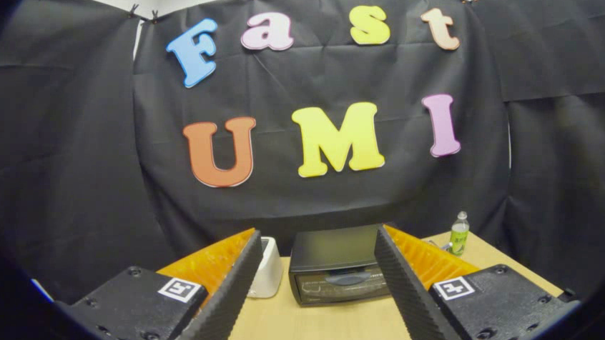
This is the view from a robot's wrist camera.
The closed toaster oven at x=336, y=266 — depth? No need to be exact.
501 millimetres

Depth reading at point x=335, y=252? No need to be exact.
570 millimetres

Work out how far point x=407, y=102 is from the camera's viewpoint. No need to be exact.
888 millimetres

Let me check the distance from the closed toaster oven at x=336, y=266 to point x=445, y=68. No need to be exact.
1097 millimetres

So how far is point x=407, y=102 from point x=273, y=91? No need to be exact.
578 millimetres

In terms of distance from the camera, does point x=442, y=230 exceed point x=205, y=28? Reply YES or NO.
YES

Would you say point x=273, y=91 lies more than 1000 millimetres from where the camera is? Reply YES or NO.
NO

